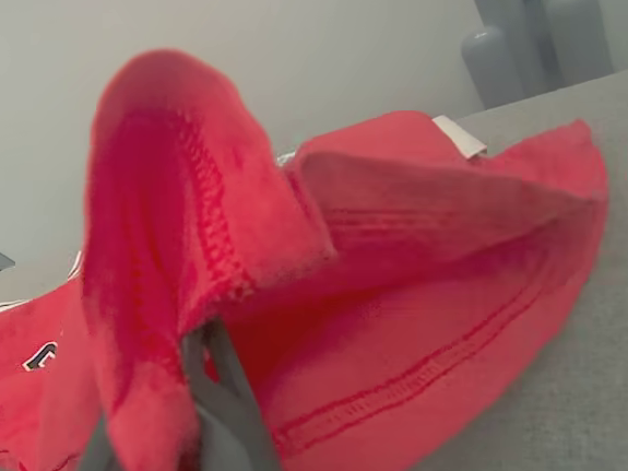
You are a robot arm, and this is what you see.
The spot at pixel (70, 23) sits 559 mm from the camera.
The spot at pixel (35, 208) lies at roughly 839 mm from the camera.
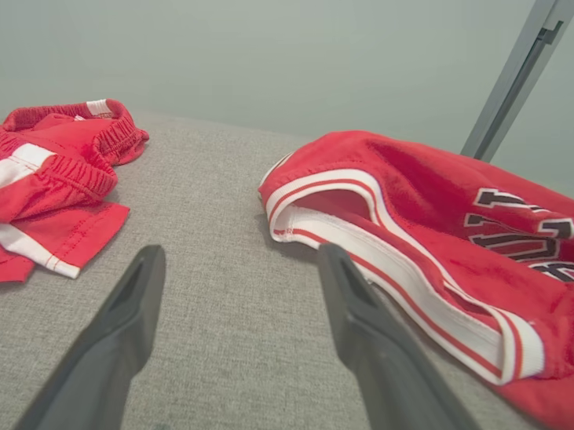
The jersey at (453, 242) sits 251 mm from the camera.
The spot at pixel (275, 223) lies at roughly 232 mm from the camera.
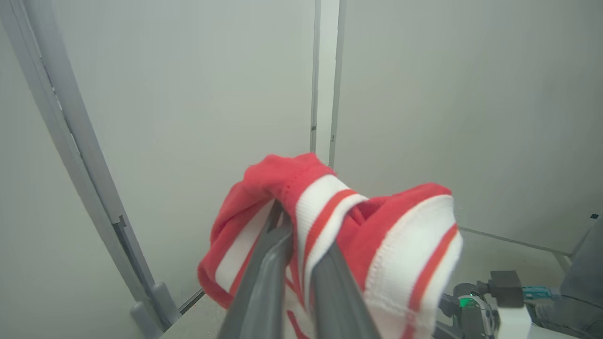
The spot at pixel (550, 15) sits 515 mm from the camera.
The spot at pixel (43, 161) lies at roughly 304 mm from the camera.
